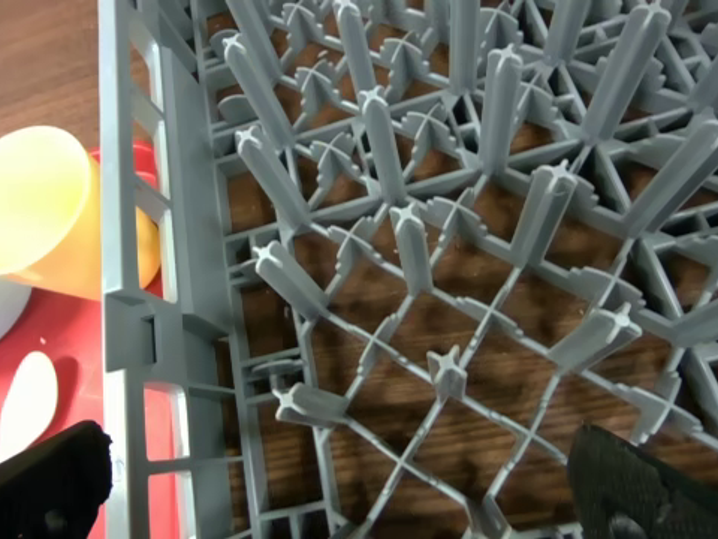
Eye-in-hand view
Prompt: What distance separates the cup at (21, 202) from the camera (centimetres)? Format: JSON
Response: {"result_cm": 24.6}

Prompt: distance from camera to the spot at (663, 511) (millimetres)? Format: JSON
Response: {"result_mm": 71}

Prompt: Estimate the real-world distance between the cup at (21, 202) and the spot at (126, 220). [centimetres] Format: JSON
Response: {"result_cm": 10.7}

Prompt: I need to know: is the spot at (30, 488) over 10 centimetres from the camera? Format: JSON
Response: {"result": false}

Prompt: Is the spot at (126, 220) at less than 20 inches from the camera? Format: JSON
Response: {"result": true}

